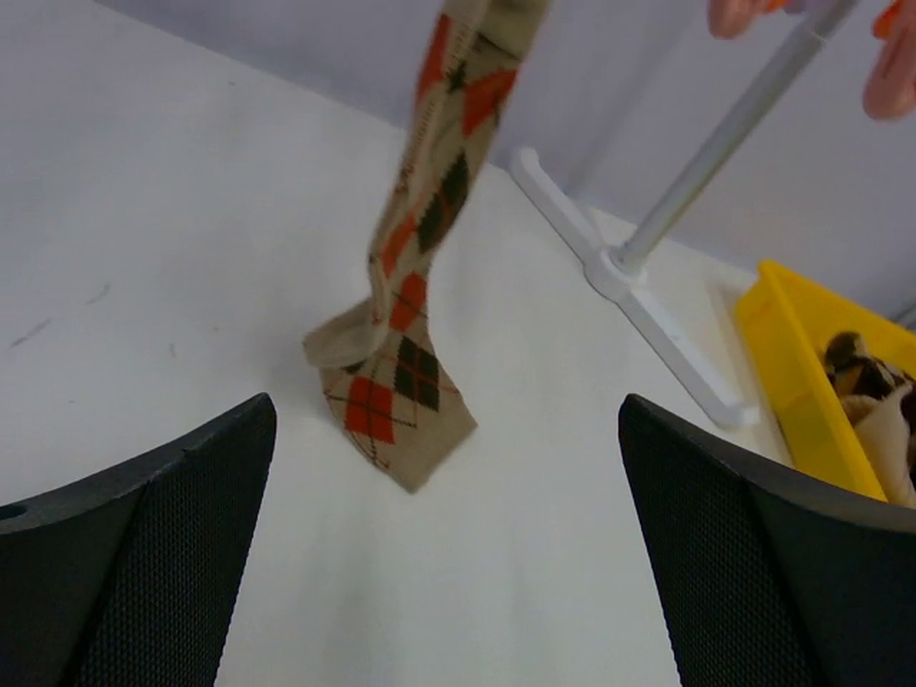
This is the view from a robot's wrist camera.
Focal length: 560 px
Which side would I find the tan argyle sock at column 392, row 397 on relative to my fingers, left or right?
left
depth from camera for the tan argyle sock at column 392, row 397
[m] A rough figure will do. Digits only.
0.34
